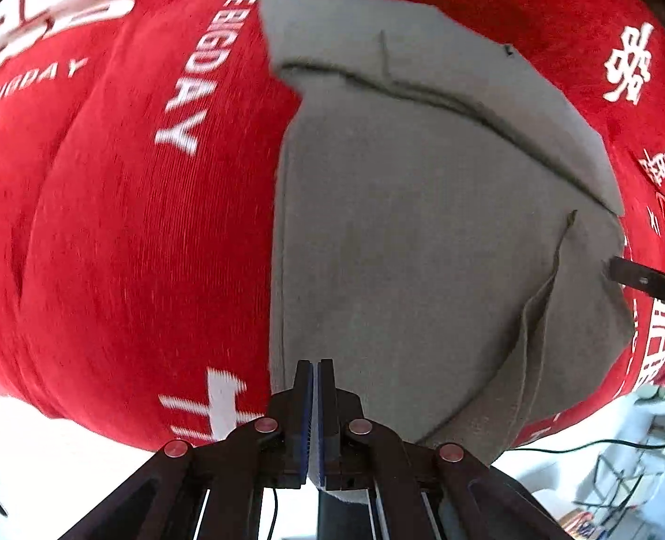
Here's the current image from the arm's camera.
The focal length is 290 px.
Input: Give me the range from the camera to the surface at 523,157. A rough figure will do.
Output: ~21 centimetres
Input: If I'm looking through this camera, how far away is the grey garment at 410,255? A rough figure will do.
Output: ~19 centimetres
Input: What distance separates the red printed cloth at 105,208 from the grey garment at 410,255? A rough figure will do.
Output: ~26 centimetres
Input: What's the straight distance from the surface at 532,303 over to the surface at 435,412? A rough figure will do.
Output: ~11 centimetres
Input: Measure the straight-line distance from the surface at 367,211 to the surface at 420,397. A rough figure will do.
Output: ~13 centimetres
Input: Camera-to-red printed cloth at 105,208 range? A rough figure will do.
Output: ~20 centimetres
